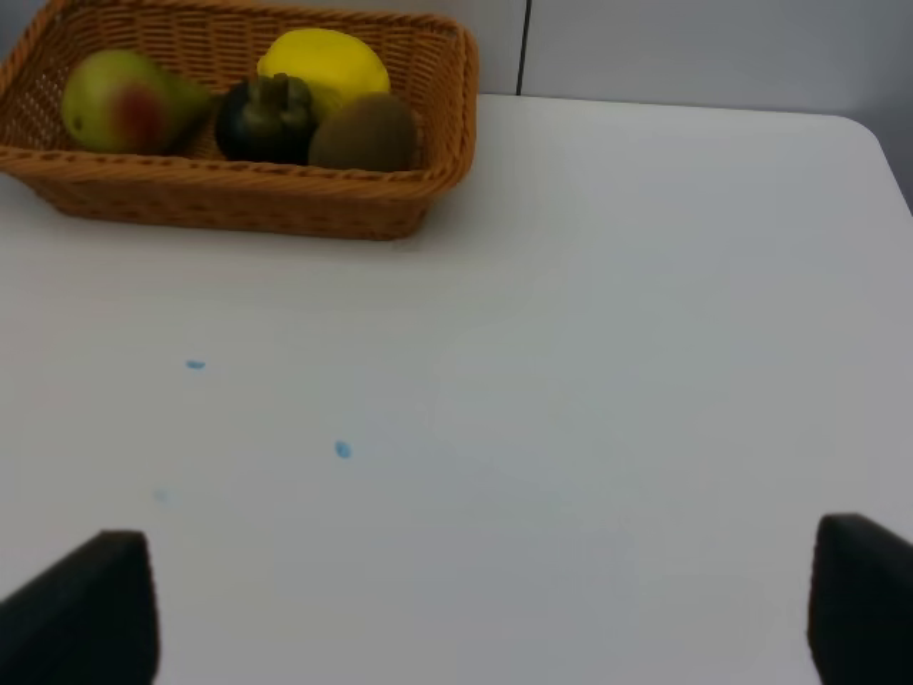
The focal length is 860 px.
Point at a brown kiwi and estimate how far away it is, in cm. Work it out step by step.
Position in the image: (373, 134)
Edges: (318, 128), (416, 134)
Size in the image = √((416 − 318)² + (134 − 128)²) = 98 px
Actual size ≈ 6.8 cm
Depth = focal length × actual size ÷ size in the image = 860 × 6.8 ÷ 98 = 59.7 cm
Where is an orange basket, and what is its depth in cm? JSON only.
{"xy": [210, 42], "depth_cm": 64.7}
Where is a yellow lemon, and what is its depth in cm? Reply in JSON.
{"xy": [340, 70], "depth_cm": 59.6}
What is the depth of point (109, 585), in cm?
10.5
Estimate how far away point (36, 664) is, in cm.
9.0
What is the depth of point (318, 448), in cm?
47.1
